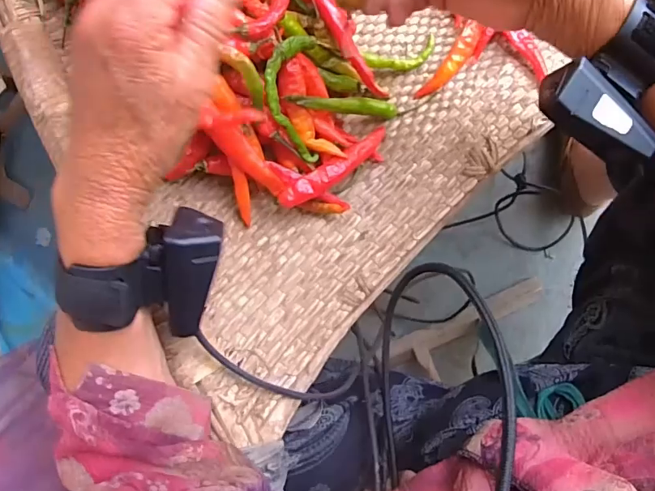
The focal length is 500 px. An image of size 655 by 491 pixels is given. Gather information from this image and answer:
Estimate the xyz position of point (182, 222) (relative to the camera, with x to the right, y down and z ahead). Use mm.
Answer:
(-75, -10, 249)

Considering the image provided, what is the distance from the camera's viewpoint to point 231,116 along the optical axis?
0.985 feet

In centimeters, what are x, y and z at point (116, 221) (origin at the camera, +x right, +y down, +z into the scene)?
(-9.6, -0.8, 21.1)

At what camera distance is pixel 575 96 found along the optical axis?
214mm

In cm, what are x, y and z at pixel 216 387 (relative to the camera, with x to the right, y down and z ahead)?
(-7.4, 9.3, 31.3)

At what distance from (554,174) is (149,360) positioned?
62.6cm

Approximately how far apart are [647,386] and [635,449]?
0.220 feet

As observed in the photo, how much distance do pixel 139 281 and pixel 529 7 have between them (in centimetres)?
24.8

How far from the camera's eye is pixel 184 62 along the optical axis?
19.7 centimetres

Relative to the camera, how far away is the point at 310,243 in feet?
1.203

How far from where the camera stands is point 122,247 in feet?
0.718

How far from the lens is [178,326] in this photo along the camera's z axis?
270 millimetres

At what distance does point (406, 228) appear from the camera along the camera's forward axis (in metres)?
0.352

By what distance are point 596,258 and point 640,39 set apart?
0.228 meters

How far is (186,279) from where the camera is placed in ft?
0.822

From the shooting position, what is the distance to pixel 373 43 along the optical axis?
1.213 feet
